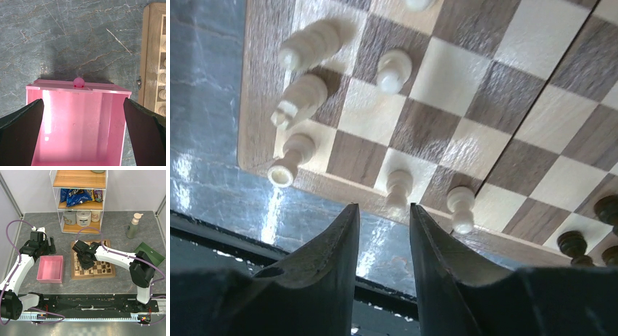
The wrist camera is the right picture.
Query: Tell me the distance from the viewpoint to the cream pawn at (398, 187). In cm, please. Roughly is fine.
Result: 18 centimetres
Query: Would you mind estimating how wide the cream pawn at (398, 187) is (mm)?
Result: 15 millimetres
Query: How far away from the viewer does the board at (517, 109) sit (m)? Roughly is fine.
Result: 0.15 metres
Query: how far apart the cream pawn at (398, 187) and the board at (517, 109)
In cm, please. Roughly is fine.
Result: 7 centimetres
